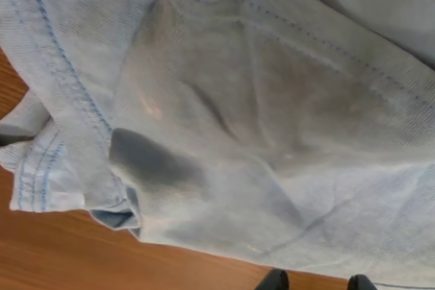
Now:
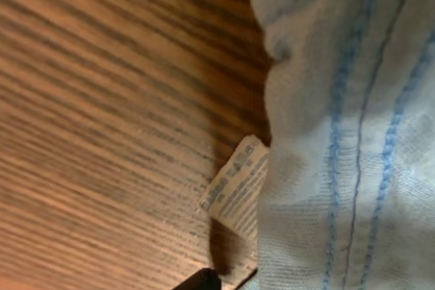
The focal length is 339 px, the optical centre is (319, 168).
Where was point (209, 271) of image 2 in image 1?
on the gripper
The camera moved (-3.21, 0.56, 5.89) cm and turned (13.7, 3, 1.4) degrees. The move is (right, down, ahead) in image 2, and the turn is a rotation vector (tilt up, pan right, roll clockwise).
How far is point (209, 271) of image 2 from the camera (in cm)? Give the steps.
Match in image 1: it moves with the camera, so can't triangulate
Depth by eye ≈ 9.0 cm
